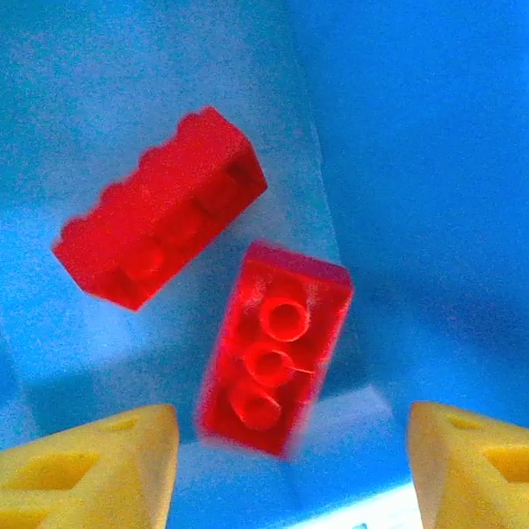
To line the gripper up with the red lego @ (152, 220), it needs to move 3.7 cm left.
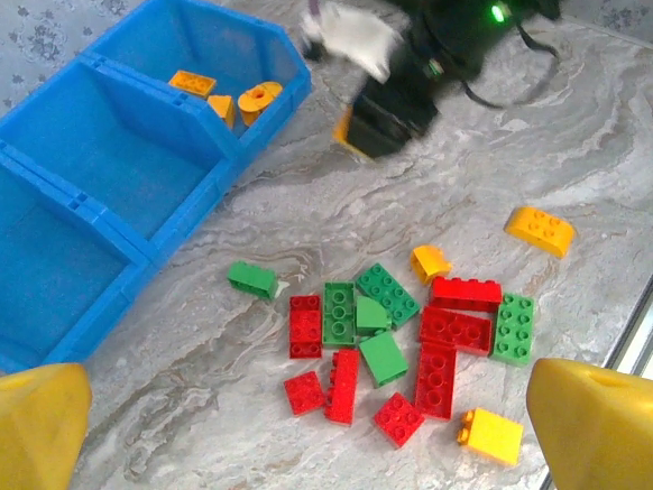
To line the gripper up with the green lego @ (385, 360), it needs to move 7.4 cm right.
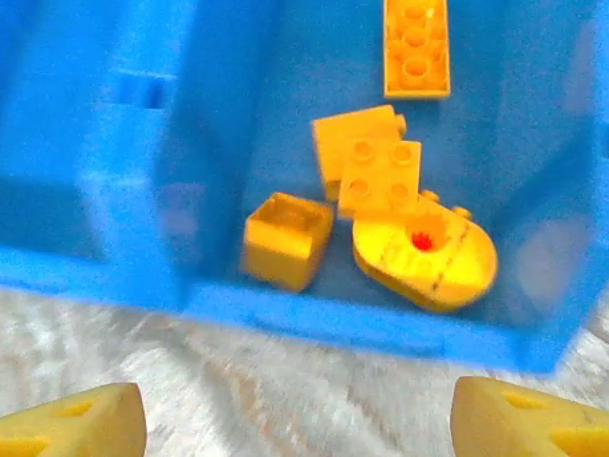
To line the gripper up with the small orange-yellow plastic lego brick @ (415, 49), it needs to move 6.2 cm right.
